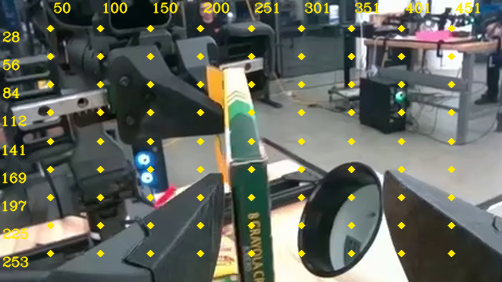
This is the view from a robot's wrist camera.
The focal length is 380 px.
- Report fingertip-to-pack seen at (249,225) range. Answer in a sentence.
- The pack seen at (249,225) is located 24 millimeters from the end effector's fingertips.
